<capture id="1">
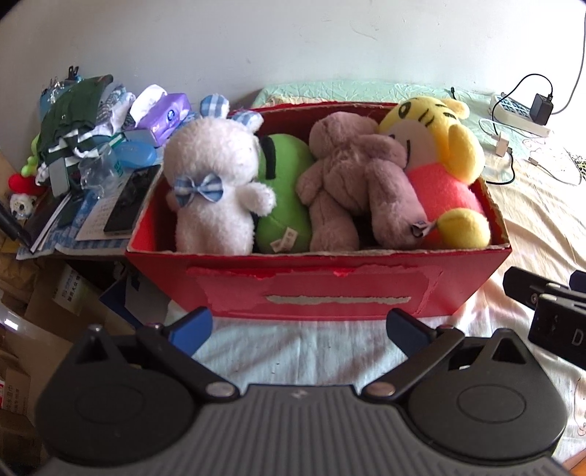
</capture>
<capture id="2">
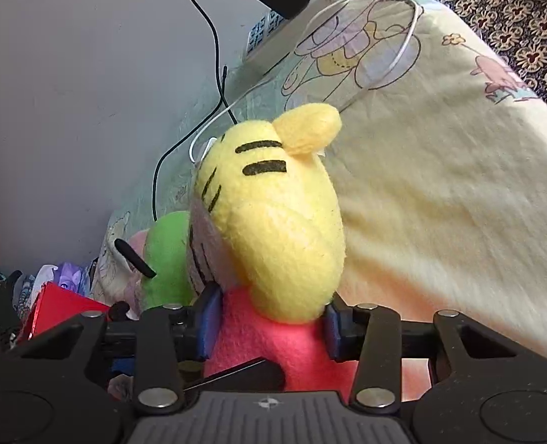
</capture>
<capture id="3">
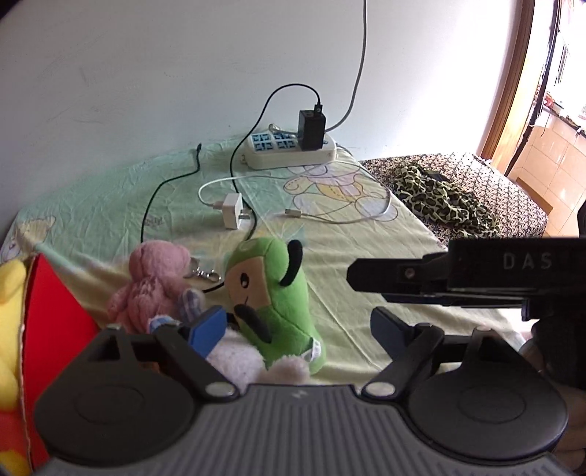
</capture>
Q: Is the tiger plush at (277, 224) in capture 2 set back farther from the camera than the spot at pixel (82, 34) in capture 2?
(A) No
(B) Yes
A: (A) No
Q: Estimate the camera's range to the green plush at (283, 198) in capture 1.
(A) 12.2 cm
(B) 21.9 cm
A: (B) 21.9 cm
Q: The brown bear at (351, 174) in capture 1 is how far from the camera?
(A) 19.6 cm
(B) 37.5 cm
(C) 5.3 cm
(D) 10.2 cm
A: (A) 19.6 cm
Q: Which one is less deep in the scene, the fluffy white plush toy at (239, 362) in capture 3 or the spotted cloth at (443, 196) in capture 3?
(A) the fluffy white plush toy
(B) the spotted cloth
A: (A) the fluffy white plush toy
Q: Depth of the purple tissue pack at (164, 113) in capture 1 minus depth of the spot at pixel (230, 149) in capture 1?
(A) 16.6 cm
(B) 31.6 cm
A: (B) 31.6 cm
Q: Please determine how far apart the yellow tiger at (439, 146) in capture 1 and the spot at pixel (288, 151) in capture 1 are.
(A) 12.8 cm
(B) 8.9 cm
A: (A) 12.8 cm
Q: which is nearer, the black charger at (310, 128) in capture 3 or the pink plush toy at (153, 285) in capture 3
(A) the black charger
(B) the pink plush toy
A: (B) the pink plush toy
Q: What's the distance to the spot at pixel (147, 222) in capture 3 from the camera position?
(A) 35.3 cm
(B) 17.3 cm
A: (A) 35.3 cm
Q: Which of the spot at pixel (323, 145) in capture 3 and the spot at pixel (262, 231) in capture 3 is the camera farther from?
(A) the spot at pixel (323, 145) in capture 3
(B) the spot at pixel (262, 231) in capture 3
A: (A) the spot at pixel (323, 145) in capture 3
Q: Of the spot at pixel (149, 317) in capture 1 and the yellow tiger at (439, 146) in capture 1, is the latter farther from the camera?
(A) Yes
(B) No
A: (B) No
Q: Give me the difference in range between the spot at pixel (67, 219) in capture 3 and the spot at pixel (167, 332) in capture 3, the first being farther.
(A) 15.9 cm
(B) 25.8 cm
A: (B) 25.8 cm
